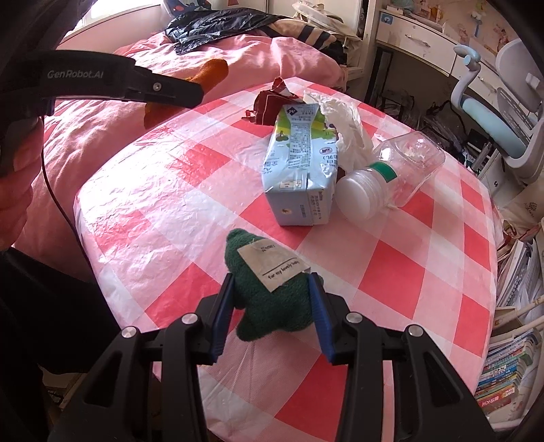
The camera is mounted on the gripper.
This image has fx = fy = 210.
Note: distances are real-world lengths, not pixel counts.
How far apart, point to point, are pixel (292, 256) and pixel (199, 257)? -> The Euclidean distance from pixel (292, 256) to pixel (199, 257) measures 2.9 in.
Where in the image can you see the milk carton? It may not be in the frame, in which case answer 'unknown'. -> (299, 173)
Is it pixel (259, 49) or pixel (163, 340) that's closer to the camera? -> Weighing pixel (259, 49) against pixel (163, 340) for camera distance, the nearer is pixel (163, 340).
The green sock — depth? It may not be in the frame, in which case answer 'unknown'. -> In camera coordinates, the green sock has a depth of 4.0 in.
